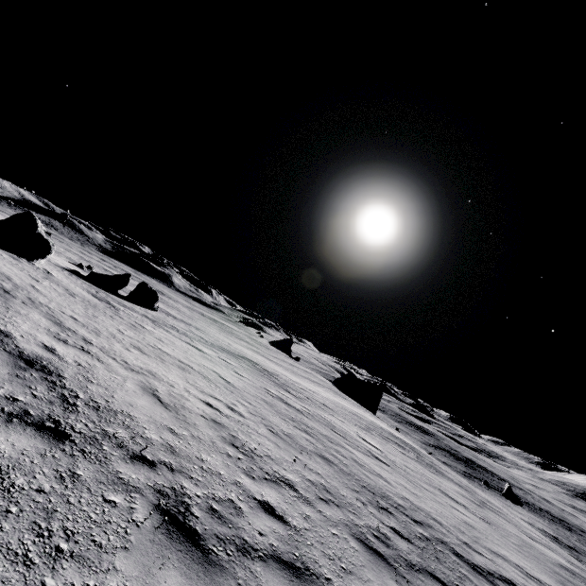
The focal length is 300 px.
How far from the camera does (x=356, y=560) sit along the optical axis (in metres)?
5.21

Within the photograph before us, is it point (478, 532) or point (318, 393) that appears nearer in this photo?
point (478, 532)

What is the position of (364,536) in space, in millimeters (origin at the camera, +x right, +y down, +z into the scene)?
(1467, 5034, 6201)

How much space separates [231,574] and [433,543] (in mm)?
6660

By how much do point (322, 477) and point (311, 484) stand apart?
0.94 m

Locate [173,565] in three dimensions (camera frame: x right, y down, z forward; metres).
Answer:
(-1.30, 2.97, 3.27)

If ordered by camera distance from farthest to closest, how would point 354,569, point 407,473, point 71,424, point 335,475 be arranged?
point 407,473, point 335,475, point 354,569, point 71,424

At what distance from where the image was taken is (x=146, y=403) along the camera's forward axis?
265 inches

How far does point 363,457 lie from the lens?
42.1ft

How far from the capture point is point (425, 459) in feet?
83.0

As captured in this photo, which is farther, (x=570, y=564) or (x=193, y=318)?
(x=193, y=318)

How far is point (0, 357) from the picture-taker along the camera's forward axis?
535 centimetres

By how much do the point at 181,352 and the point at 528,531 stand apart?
83.9 ft

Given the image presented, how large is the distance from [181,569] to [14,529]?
1.67 m

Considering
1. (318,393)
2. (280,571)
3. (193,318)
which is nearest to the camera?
(280,571)

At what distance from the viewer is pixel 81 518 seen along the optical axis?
10.6 feet

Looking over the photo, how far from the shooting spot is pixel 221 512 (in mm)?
4521

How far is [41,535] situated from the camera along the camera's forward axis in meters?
2.84

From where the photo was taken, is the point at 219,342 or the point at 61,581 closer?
the point at 61,581

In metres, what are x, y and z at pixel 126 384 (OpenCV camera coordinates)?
(-3.94, 2.18, 7.13)

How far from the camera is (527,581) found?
9.25 m

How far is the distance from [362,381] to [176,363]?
69.8m

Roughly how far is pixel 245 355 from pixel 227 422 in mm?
22994
